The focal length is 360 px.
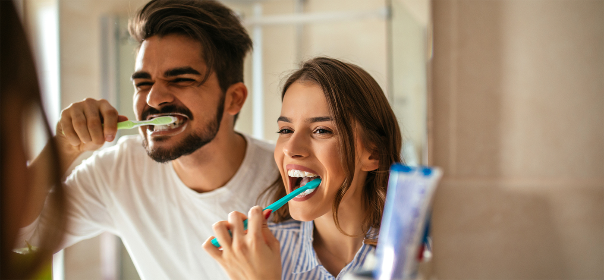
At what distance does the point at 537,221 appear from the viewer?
0.36m

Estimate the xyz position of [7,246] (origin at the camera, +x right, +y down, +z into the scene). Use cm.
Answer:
(-29, 11, 36)

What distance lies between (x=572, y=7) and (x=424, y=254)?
288mm

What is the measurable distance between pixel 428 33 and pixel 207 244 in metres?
0.36

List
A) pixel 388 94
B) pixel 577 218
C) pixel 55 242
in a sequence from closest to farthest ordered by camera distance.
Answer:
1. pixel 577 218
2. pixel 55 242
3. pixel 388 94

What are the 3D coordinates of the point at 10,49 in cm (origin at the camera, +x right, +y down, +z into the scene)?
(-28, -9, 35)

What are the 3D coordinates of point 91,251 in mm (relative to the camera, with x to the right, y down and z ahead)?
(-392, 207, 671)

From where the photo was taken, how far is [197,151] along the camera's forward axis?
2.27 feet

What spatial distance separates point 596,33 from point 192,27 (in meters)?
0.56

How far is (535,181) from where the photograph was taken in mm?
365

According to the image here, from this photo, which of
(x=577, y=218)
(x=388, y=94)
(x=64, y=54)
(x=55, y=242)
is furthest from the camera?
(x=64, y=54)

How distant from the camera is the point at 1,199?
1.19 feet

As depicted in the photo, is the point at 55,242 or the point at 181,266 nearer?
the point at 55,242

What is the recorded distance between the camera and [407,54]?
46cm

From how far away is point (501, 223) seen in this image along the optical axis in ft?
1.21

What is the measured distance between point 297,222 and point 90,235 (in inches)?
15.2

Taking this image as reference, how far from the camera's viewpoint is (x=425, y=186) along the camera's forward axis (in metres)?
0.29

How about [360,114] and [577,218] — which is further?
[360,114]

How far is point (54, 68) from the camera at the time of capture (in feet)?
2.15

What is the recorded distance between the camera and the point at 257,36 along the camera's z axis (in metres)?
0.77

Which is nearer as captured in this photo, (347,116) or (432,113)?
(432,113)

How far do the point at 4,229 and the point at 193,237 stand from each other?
0.28m

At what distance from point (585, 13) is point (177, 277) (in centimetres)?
64
